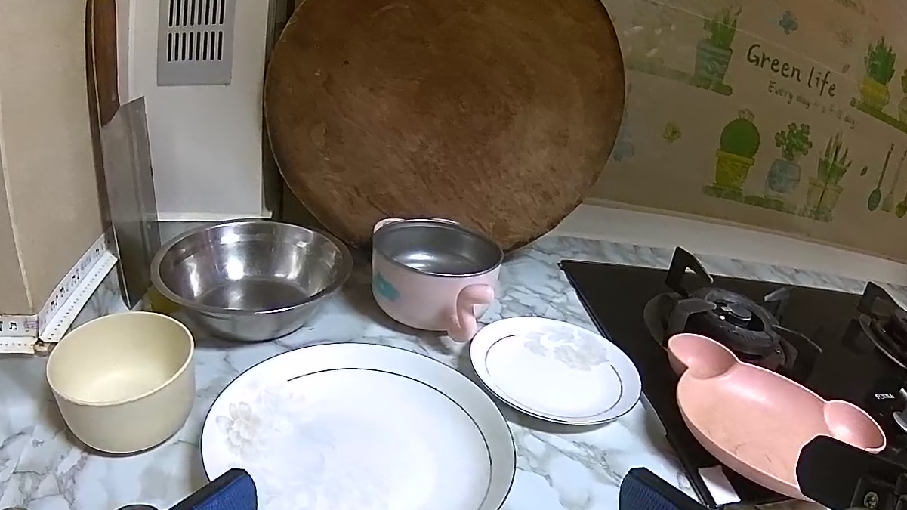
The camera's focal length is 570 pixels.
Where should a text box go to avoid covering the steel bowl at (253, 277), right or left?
Right
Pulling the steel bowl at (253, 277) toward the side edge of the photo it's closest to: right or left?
Left
